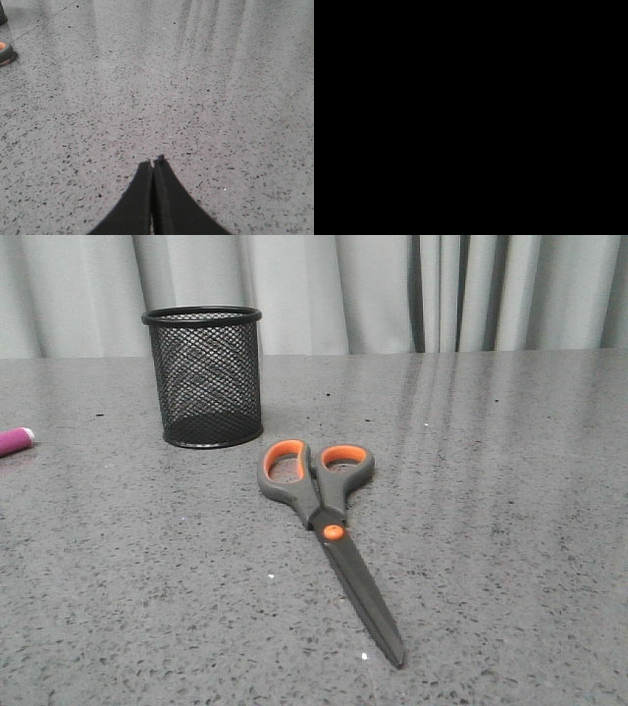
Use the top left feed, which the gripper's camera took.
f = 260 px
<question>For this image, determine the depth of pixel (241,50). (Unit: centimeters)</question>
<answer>30.8 centimeters.</answer>
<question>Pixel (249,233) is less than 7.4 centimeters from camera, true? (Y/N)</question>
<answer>N.</answer>
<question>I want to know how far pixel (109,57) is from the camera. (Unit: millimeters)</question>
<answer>292 millimeters.</answer>
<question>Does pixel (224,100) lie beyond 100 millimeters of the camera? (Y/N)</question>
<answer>Y.</answer>
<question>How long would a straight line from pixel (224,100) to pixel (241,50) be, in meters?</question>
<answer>0.105 meters.</answer>
